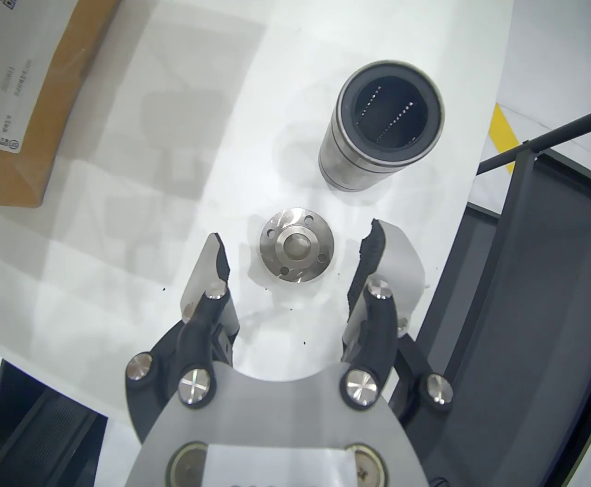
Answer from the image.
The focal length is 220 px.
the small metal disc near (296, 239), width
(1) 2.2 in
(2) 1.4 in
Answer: 1
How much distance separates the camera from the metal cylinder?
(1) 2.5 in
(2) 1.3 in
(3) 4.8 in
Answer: 3
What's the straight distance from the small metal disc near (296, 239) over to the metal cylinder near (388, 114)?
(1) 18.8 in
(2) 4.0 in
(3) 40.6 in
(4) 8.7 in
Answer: 2
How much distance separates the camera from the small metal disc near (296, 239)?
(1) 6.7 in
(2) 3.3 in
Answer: 1
